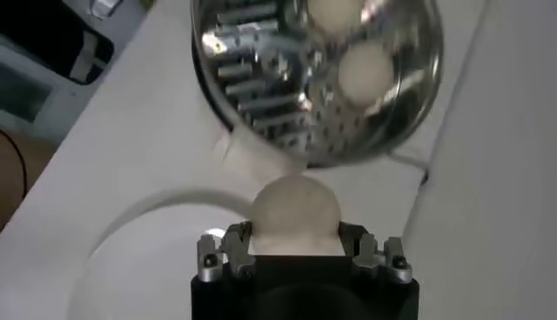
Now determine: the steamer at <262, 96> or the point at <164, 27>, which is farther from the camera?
the point at <164, 27>
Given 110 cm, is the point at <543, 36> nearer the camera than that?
yes
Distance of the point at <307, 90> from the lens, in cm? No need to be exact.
about 37 cm
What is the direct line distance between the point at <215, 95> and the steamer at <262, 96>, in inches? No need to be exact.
about 2 in
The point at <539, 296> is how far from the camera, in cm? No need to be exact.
about 61 cm
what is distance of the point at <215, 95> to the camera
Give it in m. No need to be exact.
about 0.33 m
